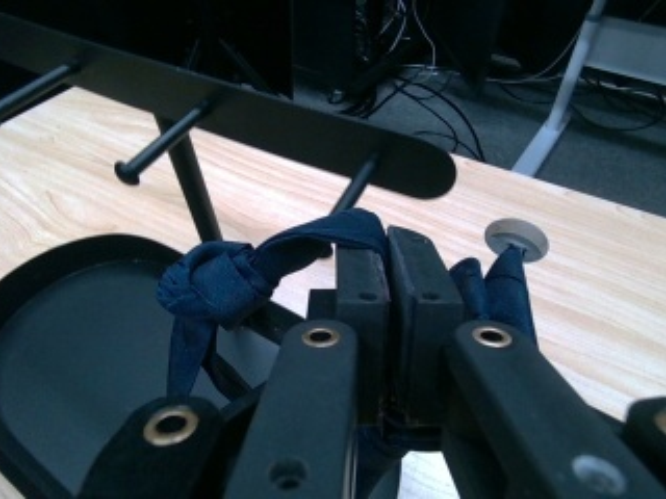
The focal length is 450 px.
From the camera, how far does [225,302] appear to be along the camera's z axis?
0.393 ft

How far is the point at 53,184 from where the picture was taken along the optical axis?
0.435 m

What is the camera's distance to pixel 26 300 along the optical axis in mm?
333

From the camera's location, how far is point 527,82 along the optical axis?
175.0cm

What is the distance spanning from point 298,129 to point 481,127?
1596 mm

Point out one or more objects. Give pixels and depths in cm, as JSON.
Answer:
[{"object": "black rack", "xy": [215, 98], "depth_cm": 15.9}]

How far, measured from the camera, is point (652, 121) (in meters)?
1.584

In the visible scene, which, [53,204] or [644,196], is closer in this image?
[53,204]

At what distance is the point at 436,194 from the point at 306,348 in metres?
0.087

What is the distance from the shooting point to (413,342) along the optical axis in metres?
0.079

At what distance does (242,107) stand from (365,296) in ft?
0.328

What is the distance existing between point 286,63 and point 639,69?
1.097 meters

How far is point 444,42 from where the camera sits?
1695 mm

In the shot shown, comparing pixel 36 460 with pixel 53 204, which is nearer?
pixel 36 460

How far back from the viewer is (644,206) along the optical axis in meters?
1.290

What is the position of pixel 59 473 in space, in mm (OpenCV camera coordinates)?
(-152, 125, 254)

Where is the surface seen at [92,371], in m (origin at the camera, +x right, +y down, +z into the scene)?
(-0.156, 0.079, 0.295)

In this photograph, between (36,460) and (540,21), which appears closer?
(36,460)
